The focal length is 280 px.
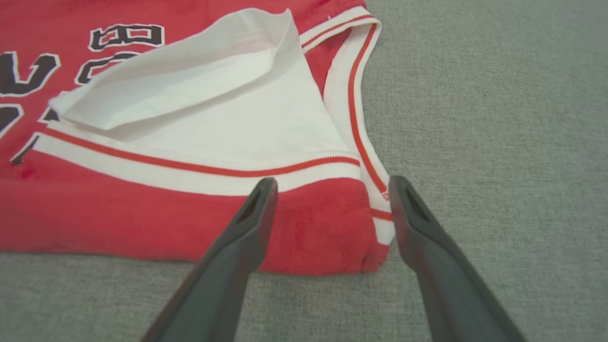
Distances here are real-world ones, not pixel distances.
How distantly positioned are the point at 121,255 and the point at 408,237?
0.13 m

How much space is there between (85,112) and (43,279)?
8.9 cm

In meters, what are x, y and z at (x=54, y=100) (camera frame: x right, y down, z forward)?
(-0.147, -0.042, 0.167)

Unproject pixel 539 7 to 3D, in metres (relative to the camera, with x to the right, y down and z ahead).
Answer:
(0.207, -0.143, 0.222)

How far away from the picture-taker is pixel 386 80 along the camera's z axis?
0.18 m

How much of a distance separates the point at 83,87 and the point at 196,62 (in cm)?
6.5

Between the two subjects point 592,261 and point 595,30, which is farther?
point 595,30

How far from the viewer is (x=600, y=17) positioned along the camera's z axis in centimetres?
21.7

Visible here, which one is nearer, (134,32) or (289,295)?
(289,295)

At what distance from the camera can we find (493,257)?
12.3 centimetres

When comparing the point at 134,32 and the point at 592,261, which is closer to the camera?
the point at 592,261

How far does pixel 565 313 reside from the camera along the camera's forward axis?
0.11 metres

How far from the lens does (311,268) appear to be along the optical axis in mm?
125

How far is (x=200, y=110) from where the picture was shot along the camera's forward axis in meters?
0.17

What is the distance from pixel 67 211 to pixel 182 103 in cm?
8.0

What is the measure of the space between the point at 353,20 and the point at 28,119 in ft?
0.71

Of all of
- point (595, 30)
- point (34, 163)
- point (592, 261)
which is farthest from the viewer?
point (595, 30)

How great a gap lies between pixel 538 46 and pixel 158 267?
0.943ft

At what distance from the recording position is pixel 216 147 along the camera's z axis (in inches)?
6.22

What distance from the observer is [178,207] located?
0.460 feet

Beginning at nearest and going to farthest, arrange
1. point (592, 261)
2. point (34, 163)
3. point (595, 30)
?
point (592, 261)
point (34, 163)
point (595, 30)

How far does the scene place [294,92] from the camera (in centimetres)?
17.0

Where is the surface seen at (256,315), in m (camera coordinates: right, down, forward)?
(-0.020, 0.060, 0.119)
